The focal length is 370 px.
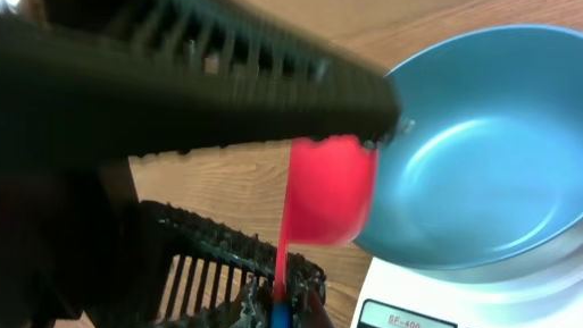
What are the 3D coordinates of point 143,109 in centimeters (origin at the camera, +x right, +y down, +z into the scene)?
(-2.0, -0.7, 5.0)

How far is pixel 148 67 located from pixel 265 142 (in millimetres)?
22

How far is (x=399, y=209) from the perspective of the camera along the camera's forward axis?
0.28 m

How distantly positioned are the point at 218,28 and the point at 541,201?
22.8 centimetres

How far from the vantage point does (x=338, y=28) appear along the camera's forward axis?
0.57 metres

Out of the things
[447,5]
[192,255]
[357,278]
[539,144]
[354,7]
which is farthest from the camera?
[354,7]

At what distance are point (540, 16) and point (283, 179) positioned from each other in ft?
1.04

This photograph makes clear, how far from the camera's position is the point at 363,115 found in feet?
0.22

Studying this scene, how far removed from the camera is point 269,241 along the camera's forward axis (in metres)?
0.40

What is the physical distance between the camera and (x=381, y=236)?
24.9 cm

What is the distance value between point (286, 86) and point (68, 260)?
8.8cm

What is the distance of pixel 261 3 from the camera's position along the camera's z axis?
1.966ft

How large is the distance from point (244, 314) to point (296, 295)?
1.4 centimetres

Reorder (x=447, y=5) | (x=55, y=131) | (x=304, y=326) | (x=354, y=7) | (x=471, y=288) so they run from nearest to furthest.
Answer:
(x=55, y=131), (x=304, y=326), (x=471, y=288), (x=447, y=5), (x=354, y=7)

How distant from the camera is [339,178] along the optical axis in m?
0.11

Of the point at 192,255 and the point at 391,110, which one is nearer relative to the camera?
the point at 391,110

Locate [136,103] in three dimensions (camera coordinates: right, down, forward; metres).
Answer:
(-0.021, -0.008, 0.049)

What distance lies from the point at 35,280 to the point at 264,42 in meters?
0.08

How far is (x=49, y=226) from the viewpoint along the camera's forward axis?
94 mm

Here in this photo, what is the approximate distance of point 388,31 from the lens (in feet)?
1.69

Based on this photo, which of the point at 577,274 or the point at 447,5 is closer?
the point at 577,274

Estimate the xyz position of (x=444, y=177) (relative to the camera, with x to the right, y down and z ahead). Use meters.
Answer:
(0.114, 0.010, 0.274)

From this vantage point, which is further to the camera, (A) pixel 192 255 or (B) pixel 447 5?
(B) pixel 447 5
